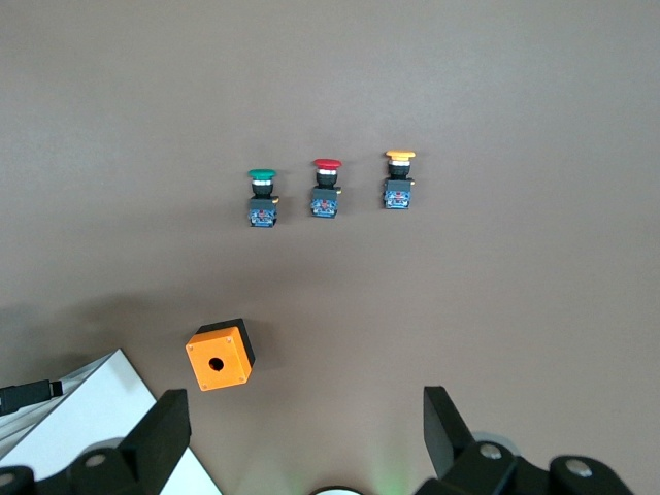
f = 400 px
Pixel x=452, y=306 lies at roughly 609 mm from the camera.
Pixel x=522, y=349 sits 623 mm from the camera.
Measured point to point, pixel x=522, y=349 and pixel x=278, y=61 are 558 mm apart.
